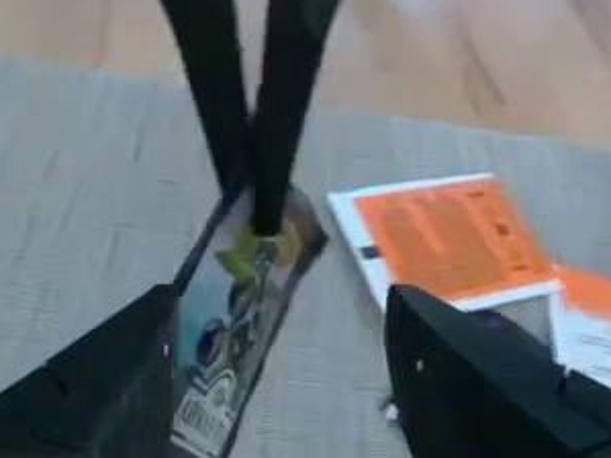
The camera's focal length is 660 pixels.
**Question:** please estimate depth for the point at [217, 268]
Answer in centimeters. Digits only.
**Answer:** 13.0

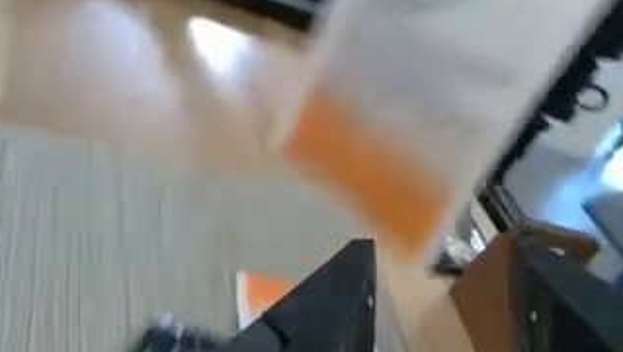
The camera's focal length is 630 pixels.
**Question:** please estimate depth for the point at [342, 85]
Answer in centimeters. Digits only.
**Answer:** 18.7

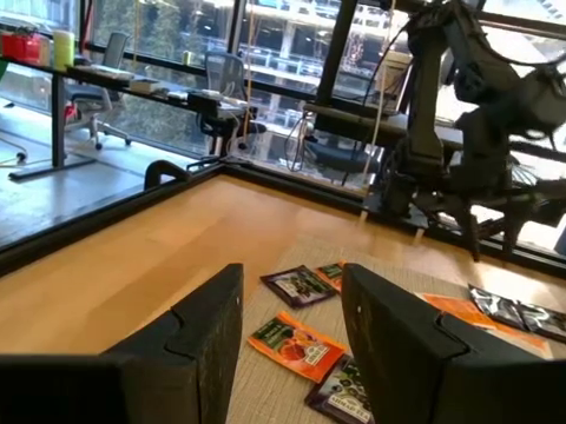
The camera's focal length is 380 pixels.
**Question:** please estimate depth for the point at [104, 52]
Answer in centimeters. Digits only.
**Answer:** 344.6

